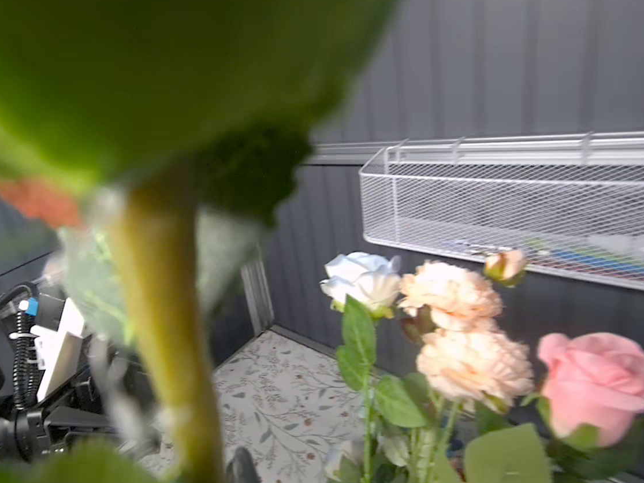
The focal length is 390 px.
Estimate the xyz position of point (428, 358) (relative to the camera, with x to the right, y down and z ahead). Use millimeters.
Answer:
(82, 90, 349)

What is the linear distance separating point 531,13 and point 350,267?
38.1 cm

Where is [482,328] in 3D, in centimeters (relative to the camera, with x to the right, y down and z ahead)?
(11.4, 6.1, 33.0)

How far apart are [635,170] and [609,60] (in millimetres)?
114

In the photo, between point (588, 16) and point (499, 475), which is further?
point (588, 16)

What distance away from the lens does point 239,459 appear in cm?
8.8

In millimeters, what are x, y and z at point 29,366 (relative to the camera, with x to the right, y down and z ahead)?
(-238, 96, 269)

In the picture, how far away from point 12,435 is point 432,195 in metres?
0.604

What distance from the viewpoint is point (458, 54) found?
593 millimetres

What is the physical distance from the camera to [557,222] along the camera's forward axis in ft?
1.874

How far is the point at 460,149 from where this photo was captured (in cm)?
62.2

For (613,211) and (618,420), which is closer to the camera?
(618,420)

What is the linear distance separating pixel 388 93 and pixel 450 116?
0.330 feet

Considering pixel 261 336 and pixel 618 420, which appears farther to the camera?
pixel 261 336

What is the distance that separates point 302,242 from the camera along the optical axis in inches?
37.32

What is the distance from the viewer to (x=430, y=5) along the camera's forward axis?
587 mm

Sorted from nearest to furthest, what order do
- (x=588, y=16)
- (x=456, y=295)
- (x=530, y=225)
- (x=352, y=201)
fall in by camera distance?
(x=456, y=295) → (x=588, y=16) → (x=530, y=225) → (x=352, y=201)

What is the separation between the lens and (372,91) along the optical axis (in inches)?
26.82

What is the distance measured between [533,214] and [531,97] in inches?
5.37

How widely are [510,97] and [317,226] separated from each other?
1.417ft

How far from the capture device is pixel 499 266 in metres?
0.378

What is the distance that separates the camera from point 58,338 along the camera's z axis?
27.1cm

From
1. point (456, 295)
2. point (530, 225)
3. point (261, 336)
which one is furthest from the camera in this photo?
point (261, 336)
